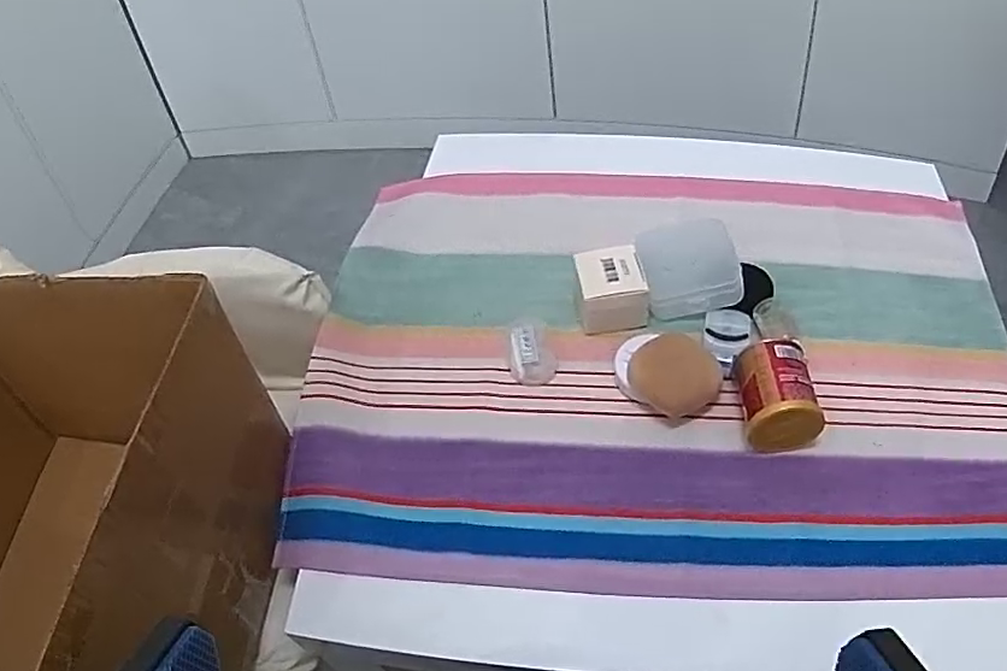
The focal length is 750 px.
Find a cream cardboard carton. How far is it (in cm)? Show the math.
Position in the image: (611, 289)
Opposite edges: (607, 248), (617, 331)
Span in pixels = √((617 − 607)² + (331 − 248)²) = 84 px
Physical span ≈ 6.8 cm
Distance = focal length × physical span / span in pixels = 750 × 6.8 / 84 = 60.7 cm
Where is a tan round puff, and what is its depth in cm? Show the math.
Position in the image: (679, 375)
Opposite edges: (644, 345), (706, 407)
Span in pixels = √((706 − 644)² + (407 − 345)²) = 88 px
Physical span ≈ 6.5 cm
Distance = focal length × physical span / span in pixels = 750 × 6.5 / 88 = 55.4 cm
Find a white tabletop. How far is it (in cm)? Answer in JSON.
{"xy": [673, 641], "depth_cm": 46.8}
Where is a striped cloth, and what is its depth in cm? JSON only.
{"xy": [661, 488], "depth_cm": 52.7}
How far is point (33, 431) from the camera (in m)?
0.61
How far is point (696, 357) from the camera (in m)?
0.54
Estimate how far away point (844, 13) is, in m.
1.10
